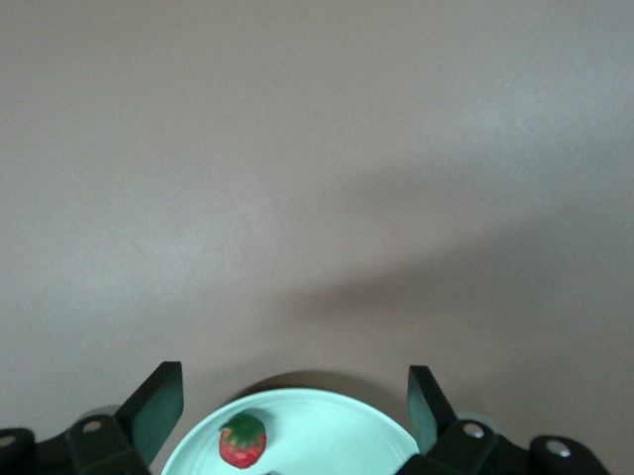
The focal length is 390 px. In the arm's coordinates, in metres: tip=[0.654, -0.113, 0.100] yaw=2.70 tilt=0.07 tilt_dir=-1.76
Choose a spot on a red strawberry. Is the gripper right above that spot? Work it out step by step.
Red strawberry: at (243, 435)
Spot straight below the gripper: (308, 328)
Offset right in the picture ≈ -0.040 m
Offset up in the picture ≈ -0.060 m
Picture right, in the arm's axes = (cos(yaw), sin(yaw)) = (cos(2.70), sin(2.70)) = (-0.904, 0.427)
Picture up, in the arm's axes = (-sin(yaw), cos(yaw)) = (-0.427, -0.904)
Move = offset right * picture right + offset up * picture up = -0.040 * (-0.904, 0.427) + (-0.060) * (-0.427, -0.904) = (0.062, 0.037) m
New position = tip + move = (0.654, -0.113) + (0.062, 0.037) = (0.716, -0.076) m
Distance to move = sqrt(0.062^2 + 0.037^2) = 0.072 m
Lined up (within 0.02 m)? 0.072 >= 0.02, so no
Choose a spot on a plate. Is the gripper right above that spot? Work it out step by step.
Plate: at (322, 432)
Spot straight below the gripper: (308, 328)
Offset right in the picture ≈ 0.008 m
Offset up in the picture ≈ -0.074 m
Picture right, in the arm's axes = (cos(yaw), sin(yaw)) = (cos(2.70), sin(2.70)) = (-0.904, 0.427)
Picture up, in the arm's axes = (-sin(yaw), cos(yaw)) = (-0.427, -0.904)
Move = offset right * picture right + offset up * picture up = 0.008 * (-0.904, 0.427) + (-0.074) * (-0.427, -0.904) = (0.024, 0.070) m
New position = tip + move = (0.654, -0.113) + (0.024, 0.070) = (0.678, -0.043) m
Distance to move = sqrt(0.024^2 + 0.070^2) = 0.074 m
Lined up (within 0.02 m)? 0.074 >= 0.02, so no
